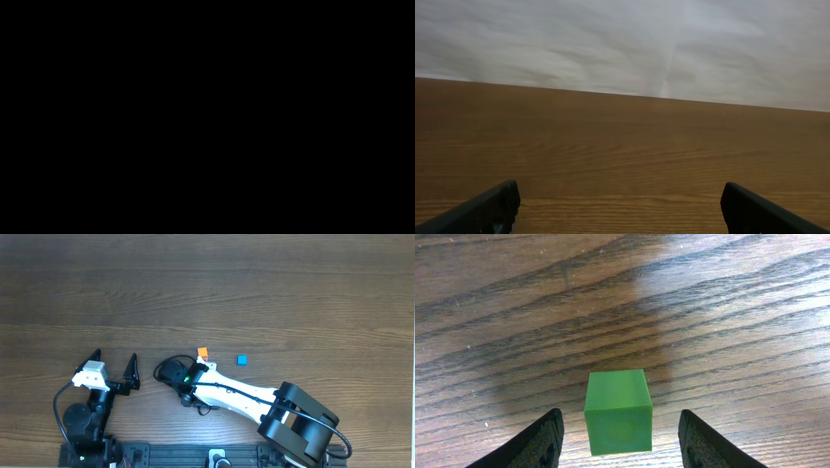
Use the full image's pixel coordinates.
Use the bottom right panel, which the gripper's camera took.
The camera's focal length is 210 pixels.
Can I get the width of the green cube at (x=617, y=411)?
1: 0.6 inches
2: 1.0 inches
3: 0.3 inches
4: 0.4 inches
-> 2
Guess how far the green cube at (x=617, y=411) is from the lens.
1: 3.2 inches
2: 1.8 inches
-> 1
